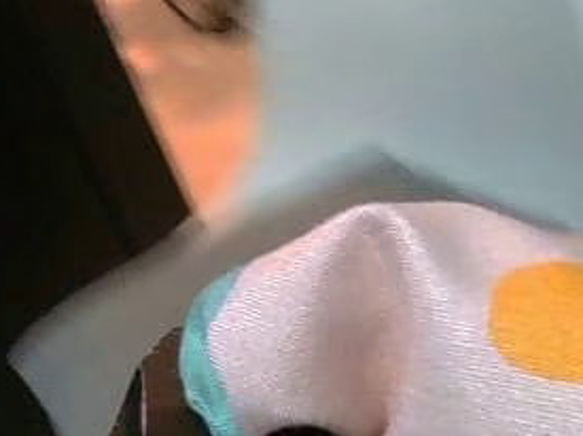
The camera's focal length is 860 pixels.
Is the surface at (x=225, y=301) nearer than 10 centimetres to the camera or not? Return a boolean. true
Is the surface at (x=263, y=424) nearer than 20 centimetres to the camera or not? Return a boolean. true
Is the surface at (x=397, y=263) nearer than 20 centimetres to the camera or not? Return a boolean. true
